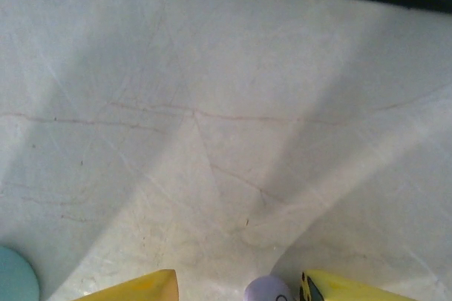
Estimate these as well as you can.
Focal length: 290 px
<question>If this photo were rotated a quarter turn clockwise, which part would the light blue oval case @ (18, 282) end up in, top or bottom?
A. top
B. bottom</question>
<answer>A.</answer>
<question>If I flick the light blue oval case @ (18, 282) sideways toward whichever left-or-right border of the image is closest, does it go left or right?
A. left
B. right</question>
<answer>A.</answer>
